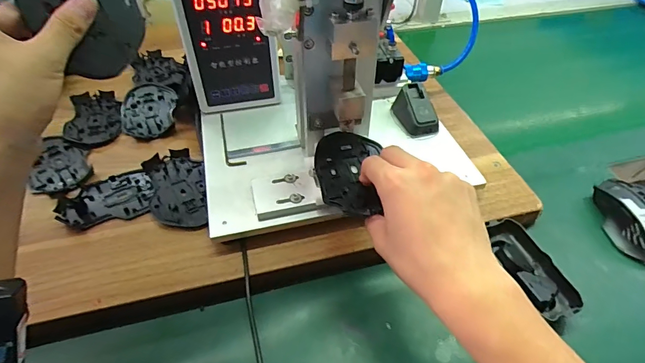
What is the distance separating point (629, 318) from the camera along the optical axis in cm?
39.0

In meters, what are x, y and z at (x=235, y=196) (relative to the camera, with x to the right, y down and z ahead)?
(-0.094, 0.016, 0.427)

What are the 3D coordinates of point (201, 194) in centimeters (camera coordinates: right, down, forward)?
(-13.9, 1.5, 45.4)

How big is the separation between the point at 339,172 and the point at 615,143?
0.47m

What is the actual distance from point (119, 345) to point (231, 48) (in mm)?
343

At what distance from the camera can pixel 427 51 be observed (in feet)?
2.86

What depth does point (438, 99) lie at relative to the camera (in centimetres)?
59.2

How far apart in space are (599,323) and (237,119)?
0.46 metres

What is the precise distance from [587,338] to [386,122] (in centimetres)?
31.8

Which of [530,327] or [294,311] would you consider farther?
[294,311]

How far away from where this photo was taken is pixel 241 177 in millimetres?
446

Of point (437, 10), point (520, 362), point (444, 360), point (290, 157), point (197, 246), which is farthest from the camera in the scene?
point (437, 10)

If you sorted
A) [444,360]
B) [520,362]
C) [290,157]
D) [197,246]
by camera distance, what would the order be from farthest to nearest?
[290,157] > [197,246] > [444,360] > [520,362]

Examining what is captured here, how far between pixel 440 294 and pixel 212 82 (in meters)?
0.39

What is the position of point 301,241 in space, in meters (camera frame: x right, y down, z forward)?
(-0.022, 0.064, 0.417)

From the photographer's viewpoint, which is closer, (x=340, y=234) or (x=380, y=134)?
(x=340, y=234)

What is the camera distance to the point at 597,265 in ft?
1.40

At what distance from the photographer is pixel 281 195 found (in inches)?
16.39

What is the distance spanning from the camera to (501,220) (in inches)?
17.13

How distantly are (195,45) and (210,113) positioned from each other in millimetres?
91

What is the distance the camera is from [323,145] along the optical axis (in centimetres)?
41.9

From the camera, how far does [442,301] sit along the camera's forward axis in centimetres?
26.2

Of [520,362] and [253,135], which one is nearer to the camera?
[520,362]
